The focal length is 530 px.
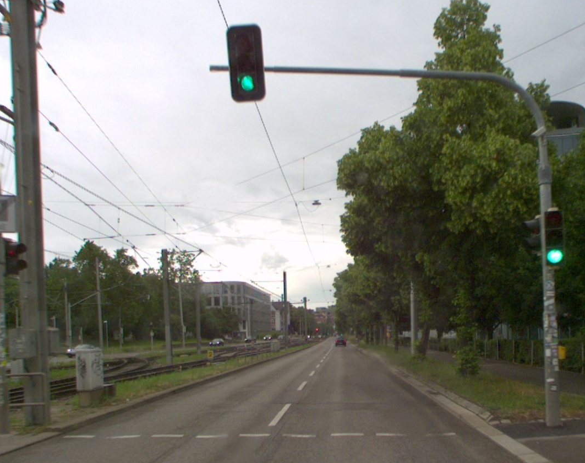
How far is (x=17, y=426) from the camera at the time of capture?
29.1 ft

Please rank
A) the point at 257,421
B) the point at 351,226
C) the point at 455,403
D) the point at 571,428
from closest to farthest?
the point at 571,428, the point at 257,421, the point at 455,403, the point at 351,226

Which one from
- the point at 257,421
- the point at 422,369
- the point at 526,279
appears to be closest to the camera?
the point at 257,421

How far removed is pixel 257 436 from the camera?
7751 mm

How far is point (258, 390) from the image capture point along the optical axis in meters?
14.6

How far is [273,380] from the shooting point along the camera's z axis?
18.3 meters

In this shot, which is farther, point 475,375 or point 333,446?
point 475,375

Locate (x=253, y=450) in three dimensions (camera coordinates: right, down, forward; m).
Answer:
(-0.51, 2.87, 6.80)

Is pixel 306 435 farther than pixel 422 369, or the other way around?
pixel 422 369

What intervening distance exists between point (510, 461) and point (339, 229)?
12.4m

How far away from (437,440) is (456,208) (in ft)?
25.0

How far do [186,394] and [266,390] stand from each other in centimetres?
219

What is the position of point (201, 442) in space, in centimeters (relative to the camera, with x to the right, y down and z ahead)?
(-132, 302, 750)

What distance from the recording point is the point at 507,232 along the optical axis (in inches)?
538

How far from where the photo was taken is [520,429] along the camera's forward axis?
743 centimetres

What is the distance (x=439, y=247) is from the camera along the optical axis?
18.1m

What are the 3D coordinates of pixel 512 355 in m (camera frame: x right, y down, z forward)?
(10.96, 5.98, 25.01)

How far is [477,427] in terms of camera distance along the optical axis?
792 cm

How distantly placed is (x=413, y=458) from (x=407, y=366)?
616 inches

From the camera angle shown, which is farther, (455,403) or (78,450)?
(455,403)

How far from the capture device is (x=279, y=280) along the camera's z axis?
54023 mm

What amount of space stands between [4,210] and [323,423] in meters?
6.19

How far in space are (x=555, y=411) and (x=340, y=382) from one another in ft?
30.1
